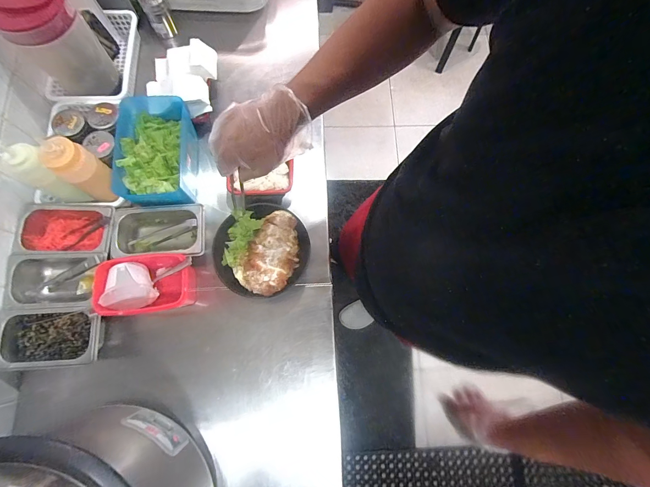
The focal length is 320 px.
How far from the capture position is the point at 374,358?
4.721 ft

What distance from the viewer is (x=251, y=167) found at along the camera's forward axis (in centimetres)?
44.3

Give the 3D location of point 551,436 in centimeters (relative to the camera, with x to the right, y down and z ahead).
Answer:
(34.1, 29.1, 47.4)

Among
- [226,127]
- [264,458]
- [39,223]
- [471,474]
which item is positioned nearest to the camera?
[226,127]

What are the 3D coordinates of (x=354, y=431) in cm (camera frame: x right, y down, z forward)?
(12.7, 79.9, 134.0)

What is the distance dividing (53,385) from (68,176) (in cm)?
38.7

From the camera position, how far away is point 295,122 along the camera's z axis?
0.411m

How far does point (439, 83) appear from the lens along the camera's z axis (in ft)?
5.446

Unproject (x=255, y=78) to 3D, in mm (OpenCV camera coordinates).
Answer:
(-179, -427, 817)

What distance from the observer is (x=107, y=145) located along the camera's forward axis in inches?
25.28

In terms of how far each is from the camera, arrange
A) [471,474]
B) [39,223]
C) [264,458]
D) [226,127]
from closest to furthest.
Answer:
[226,127] → [264,458] → [39,223] → [471,474]

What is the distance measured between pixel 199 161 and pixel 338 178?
1042 millimetres

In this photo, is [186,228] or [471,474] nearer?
[186,228]

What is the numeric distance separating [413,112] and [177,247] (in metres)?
1.498

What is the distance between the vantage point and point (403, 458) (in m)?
1.326

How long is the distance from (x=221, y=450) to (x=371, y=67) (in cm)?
68.1

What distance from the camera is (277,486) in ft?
1.872

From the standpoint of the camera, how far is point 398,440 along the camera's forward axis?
1349mm

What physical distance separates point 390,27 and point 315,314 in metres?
0.499

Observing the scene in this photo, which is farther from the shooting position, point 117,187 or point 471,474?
point 471,474

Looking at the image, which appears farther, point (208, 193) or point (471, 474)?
point (471, 474)

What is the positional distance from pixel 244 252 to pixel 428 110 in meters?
1.503

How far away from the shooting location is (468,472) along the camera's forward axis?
4.415ft
